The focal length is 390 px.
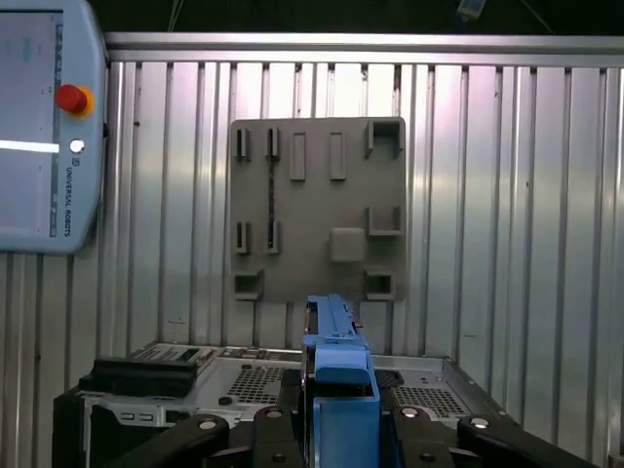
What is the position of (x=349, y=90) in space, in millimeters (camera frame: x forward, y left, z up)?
(462, -47, 179)

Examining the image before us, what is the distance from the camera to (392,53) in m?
0.460

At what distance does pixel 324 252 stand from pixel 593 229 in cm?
31.6

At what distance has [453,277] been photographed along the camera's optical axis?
1.490 ft

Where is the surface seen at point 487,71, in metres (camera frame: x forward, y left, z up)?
(0.454, -0.211, 0.199)

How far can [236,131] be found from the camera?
0.437 m

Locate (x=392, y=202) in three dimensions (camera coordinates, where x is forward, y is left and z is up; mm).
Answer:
(451, -96, 44)

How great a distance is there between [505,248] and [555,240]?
2.30 inches

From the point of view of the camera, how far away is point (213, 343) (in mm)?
469

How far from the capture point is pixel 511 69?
17.78 inches

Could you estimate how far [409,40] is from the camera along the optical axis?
17.96 inches

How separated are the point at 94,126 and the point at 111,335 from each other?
252 millimetres

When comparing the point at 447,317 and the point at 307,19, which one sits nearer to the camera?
the point at 447,317

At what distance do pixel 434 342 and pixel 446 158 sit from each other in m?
0.218

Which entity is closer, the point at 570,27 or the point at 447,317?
the point at 447,317

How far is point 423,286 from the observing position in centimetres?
45.9

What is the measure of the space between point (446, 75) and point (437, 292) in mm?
257

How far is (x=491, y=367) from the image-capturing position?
451 millimetres

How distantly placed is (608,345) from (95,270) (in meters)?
0.622

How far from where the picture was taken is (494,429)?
10.7 centimetres

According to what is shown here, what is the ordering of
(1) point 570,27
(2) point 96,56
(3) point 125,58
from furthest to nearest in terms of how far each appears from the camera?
(1) point 570,27
(3) point 125,58
(2) point 96,56

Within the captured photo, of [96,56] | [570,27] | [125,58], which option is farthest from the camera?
[570,27]
